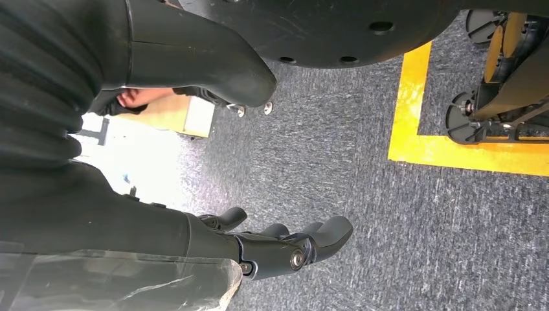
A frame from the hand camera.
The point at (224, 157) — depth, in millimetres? 1340mm
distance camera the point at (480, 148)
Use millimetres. 506mm
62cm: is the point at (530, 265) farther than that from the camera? no
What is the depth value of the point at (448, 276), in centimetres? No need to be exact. 51cm
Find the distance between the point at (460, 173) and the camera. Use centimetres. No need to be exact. 52cm
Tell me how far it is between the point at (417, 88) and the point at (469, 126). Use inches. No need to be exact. 6in
